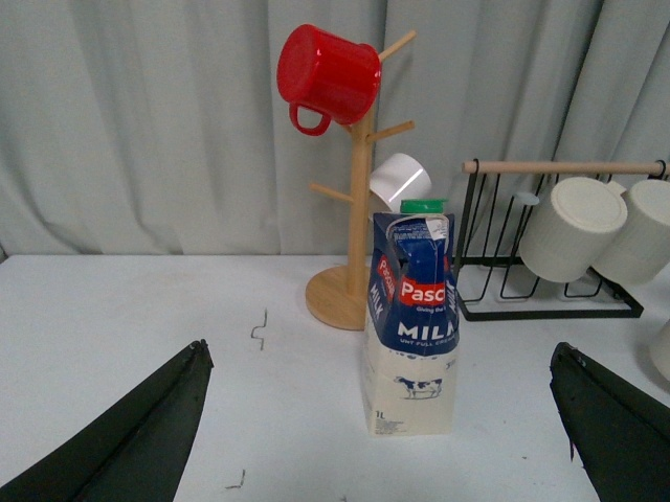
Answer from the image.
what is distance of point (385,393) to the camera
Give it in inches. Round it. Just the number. 13
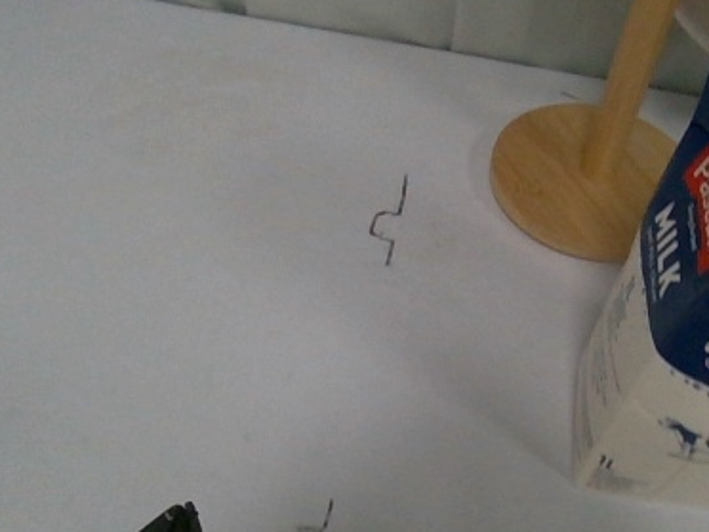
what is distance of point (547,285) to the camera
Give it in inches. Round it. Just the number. 16
